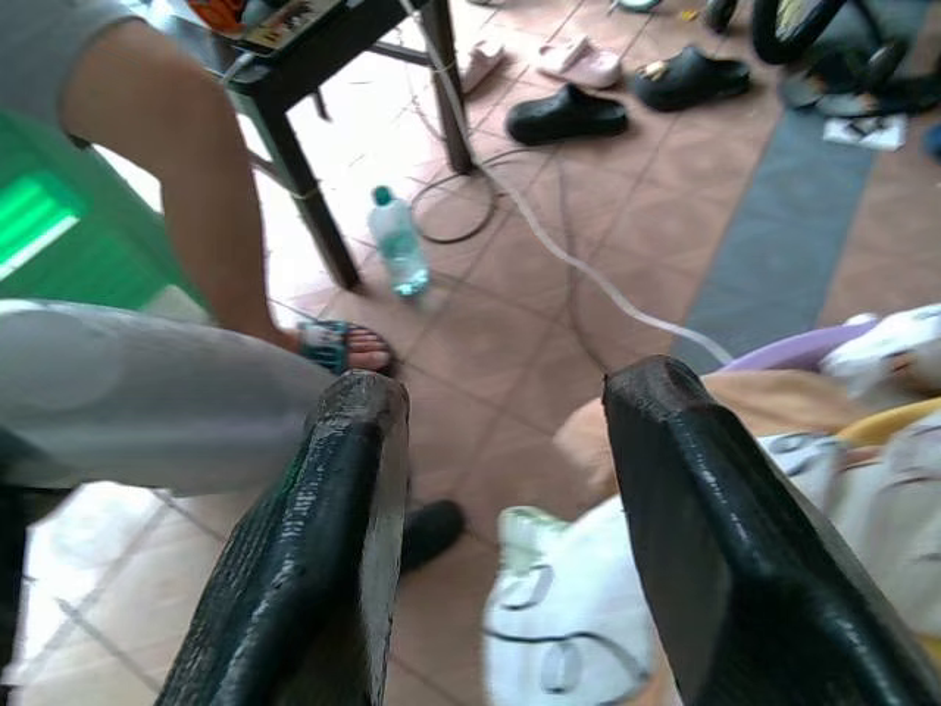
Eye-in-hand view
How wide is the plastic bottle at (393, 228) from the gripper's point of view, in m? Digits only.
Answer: 0.066
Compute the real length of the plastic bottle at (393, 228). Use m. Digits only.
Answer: 0.194
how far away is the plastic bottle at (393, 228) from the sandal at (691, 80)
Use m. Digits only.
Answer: 0.657
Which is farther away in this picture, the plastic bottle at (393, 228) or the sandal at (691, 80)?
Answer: sandal
